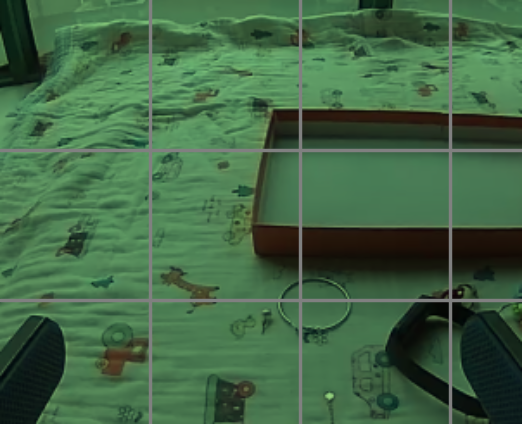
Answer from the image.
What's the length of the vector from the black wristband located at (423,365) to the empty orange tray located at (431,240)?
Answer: The distance from the black wristband located at (423,365) to the empty orange tray located at (431,240) is 0.103 m.
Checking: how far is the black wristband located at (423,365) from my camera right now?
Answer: The range from the camera to the black wristband located at (423,365) is 0.284 m.
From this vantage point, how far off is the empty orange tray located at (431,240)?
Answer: The camera is separated from the empty orange tray located at (431,240) by 0.349 m.
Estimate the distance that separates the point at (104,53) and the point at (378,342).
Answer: The point at (104,53) and the point at (378,342) are 0.610 m apart.
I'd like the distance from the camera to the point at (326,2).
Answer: Along the camera's viewing axis, the point at (326,2) is 0.739 m out.
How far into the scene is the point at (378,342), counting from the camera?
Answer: The point at (378,342) appears at a camera distance of 0.302 m.
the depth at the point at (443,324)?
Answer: The distance between the lens and the point at (443,324) is 0.309 m.
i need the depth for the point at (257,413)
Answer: In this image, the depth of the point at (257,413) is roughly 0.267 m.
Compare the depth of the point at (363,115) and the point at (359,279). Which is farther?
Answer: Looking at the point at (363,115) and the point at (359,279), the one further back is the point at (363,115).
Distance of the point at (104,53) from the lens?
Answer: From the lens, the point at (104,53) is about 0.695 m away.
